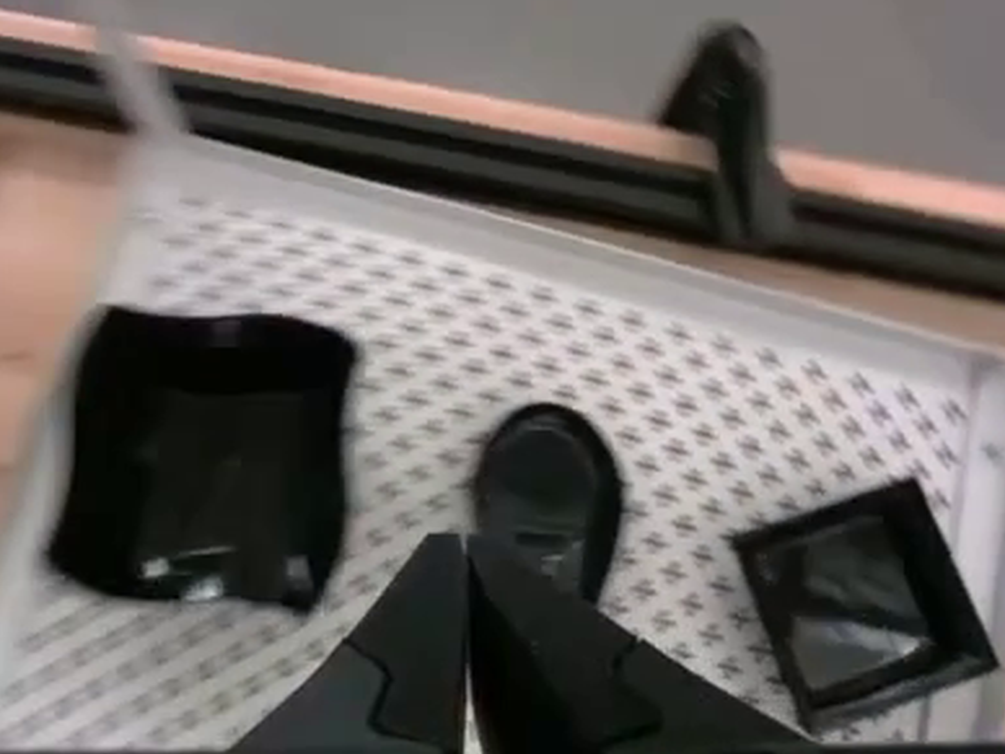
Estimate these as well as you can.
Check whether the square plate measures more than 20 centimetres from side to side. (yes/no)
No.
how far is it the square plate at pixel (208,459) to the white tray at pixel (757,441)
18.3 centimetres.
